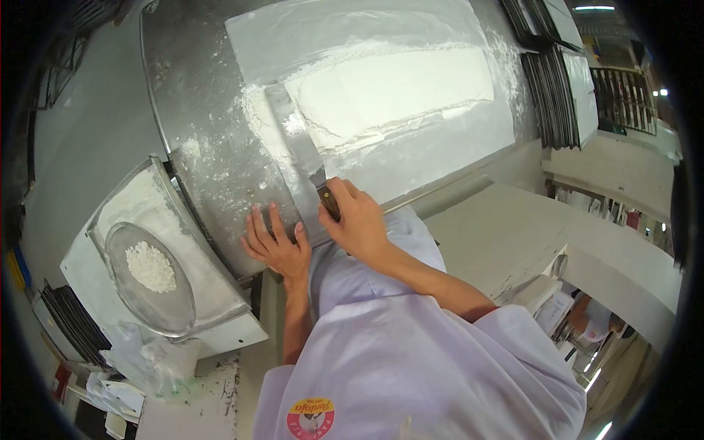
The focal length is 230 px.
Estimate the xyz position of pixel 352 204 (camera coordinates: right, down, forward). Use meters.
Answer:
(0.009, -0.016, 0.294)

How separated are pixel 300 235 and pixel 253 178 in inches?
4.97

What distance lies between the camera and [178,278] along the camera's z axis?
1.141ft

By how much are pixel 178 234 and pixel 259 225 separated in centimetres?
16.8

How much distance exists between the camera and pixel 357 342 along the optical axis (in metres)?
0.26

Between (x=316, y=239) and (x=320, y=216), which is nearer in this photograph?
(x=320, y=216)

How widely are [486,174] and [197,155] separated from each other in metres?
1.49

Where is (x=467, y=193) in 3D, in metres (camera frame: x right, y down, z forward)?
(0.839, -0.156, 1.385)

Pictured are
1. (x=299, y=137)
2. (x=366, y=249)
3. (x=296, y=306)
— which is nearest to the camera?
(x=366, y=249)

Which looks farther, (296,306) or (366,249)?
(296,306)

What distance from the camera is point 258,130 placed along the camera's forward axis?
33.2 cm

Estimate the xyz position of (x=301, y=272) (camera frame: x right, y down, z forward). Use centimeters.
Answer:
(-8.1, 10.2, 39.8)

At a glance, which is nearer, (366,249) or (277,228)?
(366,249)

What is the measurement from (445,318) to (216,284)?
39.6cm

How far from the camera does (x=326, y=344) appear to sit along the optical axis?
28.0cm

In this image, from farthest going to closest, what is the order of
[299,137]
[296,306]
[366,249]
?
[296,306] > [299,137] > [366,249]

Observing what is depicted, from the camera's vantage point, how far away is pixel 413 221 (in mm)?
581

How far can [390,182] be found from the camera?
425 mm

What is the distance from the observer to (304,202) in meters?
0.39

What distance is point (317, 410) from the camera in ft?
0.63

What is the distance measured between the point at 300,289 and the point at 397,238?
0.789 feet

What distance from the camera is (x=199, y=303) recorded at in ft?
1.20

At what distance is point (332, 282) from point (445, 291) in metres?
0.21
